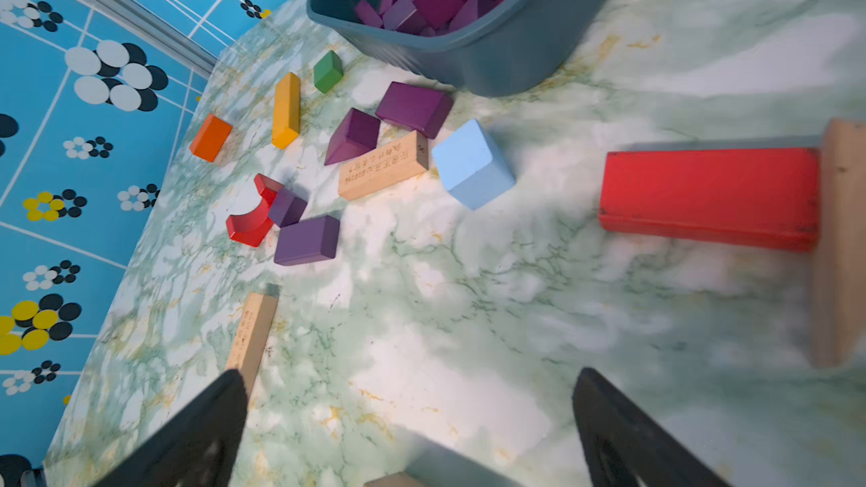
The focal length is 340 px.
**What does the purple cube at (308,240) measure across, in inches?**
1.3 inches

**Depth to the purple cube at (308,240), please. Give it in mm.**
254 millimeters

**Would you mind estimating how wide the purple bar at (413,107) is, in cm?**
2.9 centimeters

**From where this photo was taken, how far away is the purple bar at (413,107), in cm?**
23.7 centimeters

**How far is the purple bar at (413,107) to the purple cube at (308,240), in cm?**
11.9 centimeters

